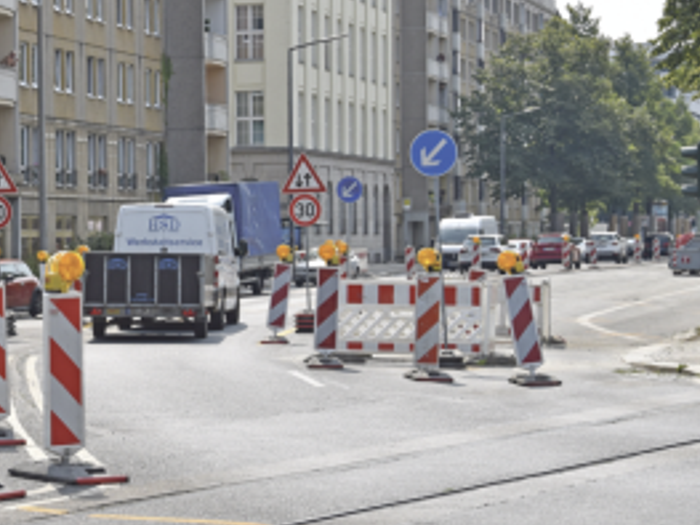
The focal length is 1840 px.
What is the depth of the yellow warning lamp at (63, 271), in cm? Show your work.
Edges: (63, 250), (63, 293)
Real span ~ 28.7 cm
Apparent span = 293 - 250 = 43 px
Depth = focal length * real span / apparent span = 1840 * 28.7 / 43 = 1228.1 cm
